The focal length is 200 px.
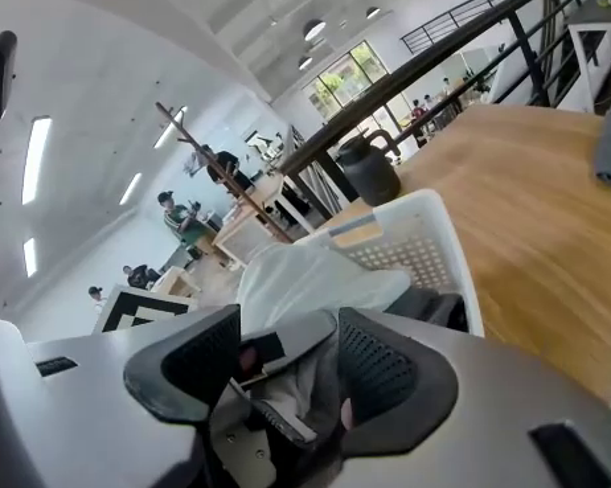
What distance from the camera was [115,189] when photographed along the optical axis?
3.845 m

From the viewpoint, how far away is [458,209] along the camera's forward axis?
0.401 metres

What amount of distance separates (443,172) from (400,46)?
7.353 metres

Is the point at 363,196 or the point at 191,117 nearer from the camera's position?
the point at 363,196

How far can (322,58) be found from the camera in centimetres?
437.1

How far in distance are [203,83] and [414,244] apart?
5277 mm

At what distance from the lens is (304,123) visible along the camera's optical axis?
544.4 cm

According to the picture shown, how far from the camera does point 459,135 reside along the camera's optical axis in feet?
1.697

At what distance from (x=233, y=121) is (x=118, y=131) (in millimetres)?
2732

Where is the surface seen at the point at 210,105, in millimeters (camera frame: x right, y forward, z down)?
(-2233, 3704, -3251)

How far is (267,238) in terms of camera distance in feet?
10.361

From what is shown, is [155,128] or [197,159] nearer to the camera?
[197,159]

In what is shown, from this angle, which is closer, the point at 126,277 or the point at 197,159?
the point at 197,159

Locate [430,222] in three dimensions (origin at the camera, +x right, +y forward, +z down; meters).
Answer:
(0.156, 0.230, -0.022)

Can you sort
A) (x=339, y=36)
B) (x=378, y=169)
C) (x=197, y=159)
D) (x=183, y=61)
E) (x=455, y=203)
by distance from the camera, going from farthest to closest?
1. (x=339, y=36)
2. (x=183, y=61)
3. (x=197, y=159)
4. (x=378, y=169)
5. (x=455, y=203)

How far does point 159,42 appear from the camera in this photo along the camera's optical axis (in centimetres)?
163.1

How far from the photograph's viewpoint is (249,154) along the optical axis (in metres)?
4.426

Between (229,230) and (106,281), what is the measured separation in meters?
4.128

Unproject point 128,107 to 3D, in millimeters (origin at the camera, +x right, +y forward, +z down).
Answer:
(-3286, 2343, -2420)

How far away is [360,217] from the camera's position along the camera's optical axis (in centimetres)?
28.3

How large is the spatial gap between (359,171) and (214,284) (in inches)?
133.19

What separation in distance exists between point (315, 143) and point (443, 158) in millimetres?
464

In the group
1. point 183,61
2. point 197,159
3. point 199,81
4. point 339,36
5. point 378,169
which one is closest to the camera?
point 378,169
